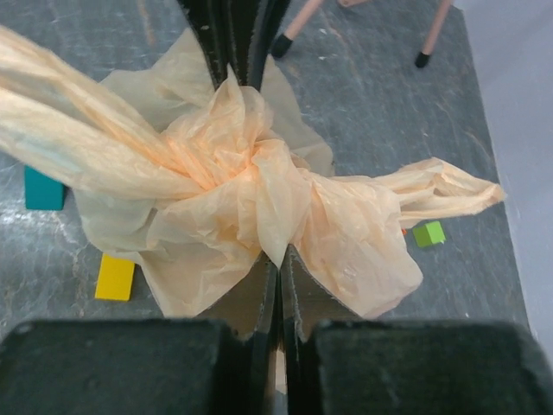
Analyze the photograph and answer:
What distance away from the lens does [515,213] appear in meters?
0.552

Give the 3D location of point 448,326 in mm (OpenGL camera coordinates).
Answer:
(16, -11, -33)

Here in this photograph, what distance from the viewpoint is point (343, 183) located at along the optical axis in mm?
165

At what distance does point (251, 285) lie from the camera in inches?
3.91

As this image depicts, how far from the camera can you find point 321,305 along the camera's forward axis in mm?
85

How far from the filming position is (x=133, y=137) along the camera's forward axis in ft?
0.466

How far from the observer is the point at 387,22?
1.900ft

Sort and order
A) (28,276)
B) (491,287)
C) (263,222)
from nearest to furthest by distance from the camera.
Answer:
(263,222) → (28,276) → (491,287)

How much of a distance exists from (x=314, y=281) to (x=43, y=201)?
10.99 inches

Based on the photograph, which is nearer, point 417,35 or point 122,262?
point 122,262

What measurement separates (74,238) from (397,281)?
25.8 cm

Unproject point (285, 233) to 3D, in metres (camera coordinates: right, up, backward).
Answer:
(0.003, -0.009, -0.132)

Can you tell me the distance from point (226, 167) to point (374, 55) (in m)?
0.474

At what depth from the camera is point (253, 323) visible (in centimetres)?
7.4

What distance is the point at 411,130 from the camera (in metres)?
0.526

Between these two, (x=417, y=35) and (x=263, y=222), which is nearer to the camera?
(x=263, y=222)

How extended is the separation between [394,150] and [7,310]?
1.459 feet

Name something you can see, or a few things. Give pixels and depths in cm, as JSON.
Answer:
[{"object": "yellow block", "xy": [115, 277], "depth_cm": 29.8}, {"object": "green block", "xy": [429, 234], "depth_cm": 44.5}]
